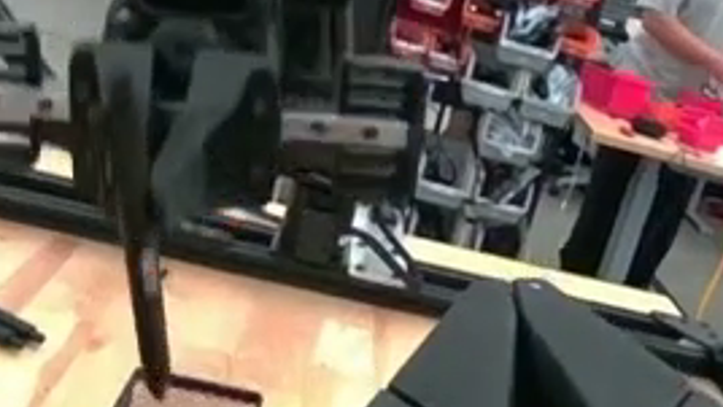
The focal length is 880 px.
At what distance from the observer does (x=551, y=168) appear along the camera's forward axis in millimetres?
2511

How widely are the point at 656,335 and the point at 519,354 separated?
0.744 metres

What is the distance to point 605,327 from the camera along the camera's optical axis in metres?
0.085

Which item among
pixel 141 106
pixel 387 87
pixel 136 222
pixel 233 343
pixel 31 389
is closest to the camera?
pixel 136 222

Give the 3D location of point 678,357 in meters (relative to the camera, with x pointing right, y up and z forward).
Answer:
(0.278, -0.134, 0.747)

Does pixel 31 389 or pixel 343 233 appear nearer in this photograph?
pixel 31 389

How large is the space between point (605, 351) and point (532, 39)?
2.328 meters

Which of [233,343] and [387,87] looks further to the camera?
[233,343]

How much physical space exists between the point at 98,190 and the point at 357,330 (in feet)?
1.289

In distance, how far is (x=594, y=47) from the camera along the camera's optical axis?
2371 millimetres

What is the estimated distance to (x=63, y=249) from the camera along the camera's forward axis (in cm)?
68.5

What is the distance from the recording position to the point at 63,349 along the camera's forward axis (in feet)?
1.824

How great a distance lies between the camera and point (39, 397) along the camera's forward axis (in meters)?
0.503

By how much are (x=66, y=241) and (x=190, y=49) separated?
0.410 metres

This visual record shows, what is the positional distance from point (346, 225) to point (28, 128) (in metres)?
0.406

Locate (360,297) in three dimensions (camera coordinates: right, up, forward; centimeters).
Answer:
(0.0, -7.8, 72.8)

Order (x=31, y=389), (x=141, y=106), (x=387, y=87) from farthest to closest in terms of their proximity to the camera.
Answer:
(x=31, y=389) > (x=387, y=87) > (x=141, y=106)

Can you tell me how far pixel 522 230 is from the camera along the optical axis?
2542 mm

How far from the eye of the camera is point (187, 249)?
717 mm

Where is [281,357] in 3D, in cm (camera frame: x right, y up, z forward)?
(-5.4, -10.6, 61.4)

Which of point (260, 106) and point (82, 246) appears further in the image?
point (82, 246)

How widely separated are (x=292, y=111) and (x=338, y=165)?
28mm

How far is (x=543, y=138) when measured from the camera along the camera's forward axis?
2394 millimetres
